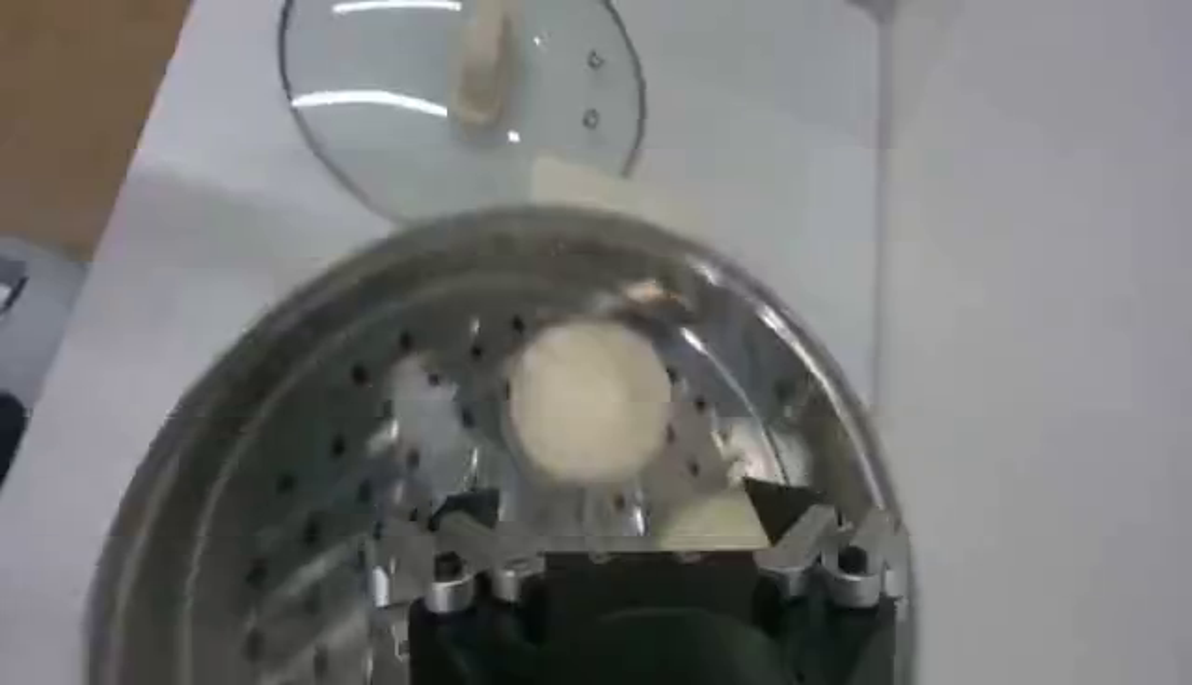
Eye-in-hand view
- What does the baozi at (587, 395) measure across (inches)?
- It's about 2.8 inches across.
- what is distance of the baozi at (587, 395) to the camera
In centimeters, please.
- Looks like 25.1 centimeters.
